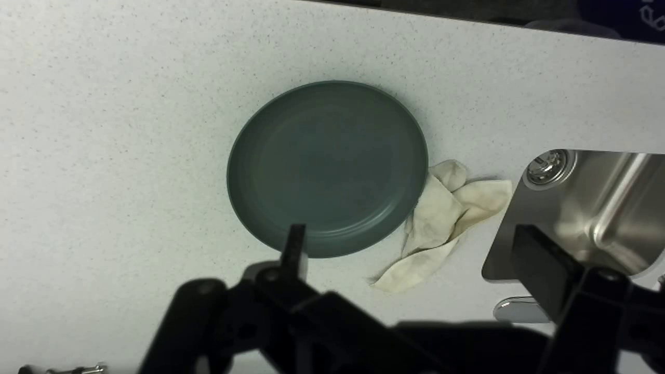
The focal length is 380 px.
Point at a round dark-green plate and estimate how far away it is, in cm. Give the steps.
Position in the image: (326, 172)
Edge pixels: (227, 169), (426, 169)
Size in the image = 426 - 227 = 199 px
Actual size: about 24.8 cm
Depth = focal length * actual size / size in the image = 380 * 24.8 / 199 = 47.4 cm
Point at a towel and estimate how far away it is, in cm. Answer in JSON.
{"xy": [455, 205], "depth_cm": 51.0}
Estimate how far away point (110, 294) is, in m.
0.555
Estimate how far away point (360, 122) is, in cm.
47.1
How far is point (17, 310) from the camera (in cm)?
54.2
